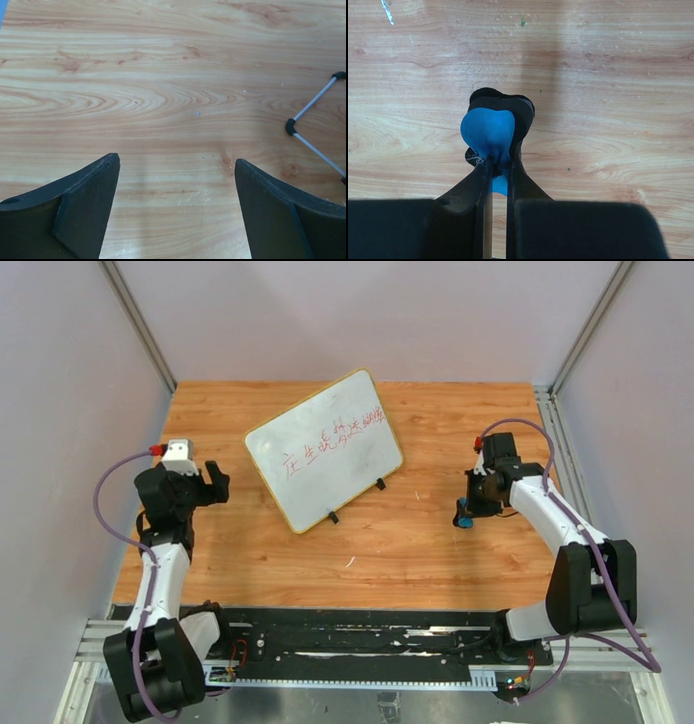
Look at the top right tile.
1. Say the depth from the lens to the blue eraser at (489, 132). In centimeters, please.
I'd say 11.7 centimeters.
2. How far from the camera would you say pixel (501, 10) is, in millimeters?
Around 167 millimeters.
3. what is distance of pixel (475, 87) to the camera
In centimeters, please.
Somewhere near 19.6 centimeters.
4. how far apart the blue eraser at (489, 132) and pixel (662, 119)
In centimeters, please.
approx 15.1 centimeters
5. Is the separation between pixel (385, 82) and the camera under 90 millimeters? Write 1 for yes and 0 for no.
0
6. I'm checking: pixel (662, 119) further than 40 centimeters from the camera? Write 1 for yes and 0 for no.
0
